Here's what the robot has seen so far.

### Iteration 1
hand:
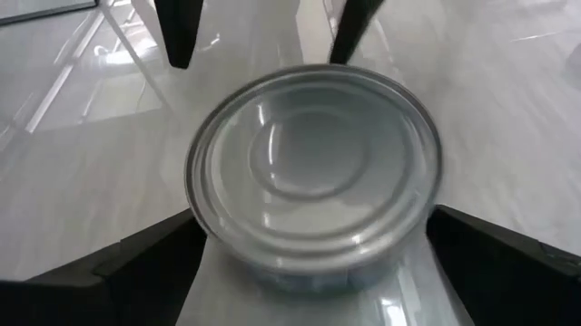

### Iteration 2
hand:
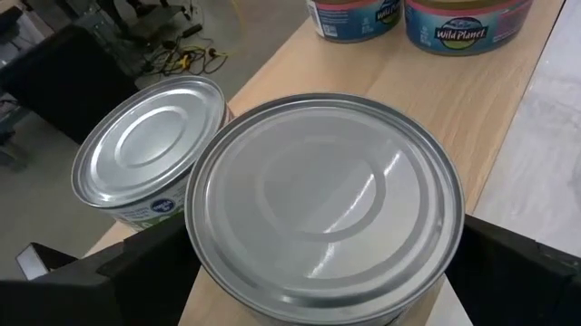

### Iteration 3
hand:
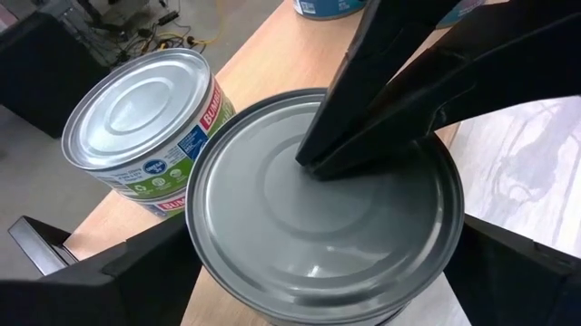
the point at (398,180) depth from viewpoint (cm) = 9.5
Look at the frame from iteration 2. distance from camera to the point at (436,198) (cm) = 8.4
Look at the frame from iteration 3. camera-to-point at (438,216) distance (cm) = 8.9
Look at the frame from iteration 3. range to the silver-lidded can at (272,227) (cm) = 9.4
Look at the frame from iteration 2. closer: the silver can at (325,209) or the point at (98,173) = silver can at (325,209)
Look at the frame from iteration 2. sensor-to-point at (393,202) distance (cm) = 8.6
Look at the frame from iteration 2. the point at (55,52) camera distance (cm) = 190.7
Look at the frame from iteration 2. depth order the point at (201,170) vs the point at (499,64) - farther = point at (499,64)
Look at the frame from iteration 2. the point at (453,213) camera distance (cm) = 8.2
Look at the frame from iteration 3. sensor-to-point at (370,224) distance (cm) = 9.0
